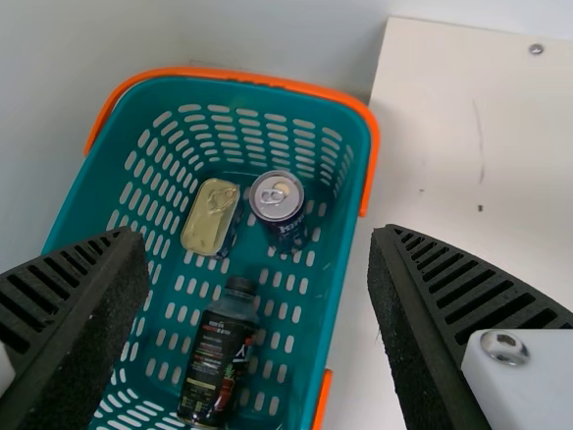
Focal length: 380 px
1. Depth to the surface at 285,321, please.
49.4 cm
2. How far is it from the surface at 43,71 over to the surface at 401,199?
39.3 cm
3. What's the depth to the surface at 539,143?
39.3 cm
